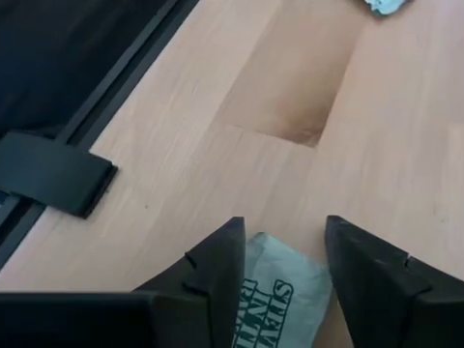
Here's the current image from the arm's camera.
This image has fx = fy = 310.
Question: If someone behind the camera can't find the flat black bracket at pixel (44, 174), should I say check to the left or right of the pale green Stevia sachet at pixel (276, 290)?
Answer: left

Question: With a horizontal ruler's zero at the left edge of the photo, which has the larger reading, the pale green Stevia sachet at pixel (276, 290) or the flat black bracket at pixel (44, 174)?
Answer: the pale green Stevia sachet

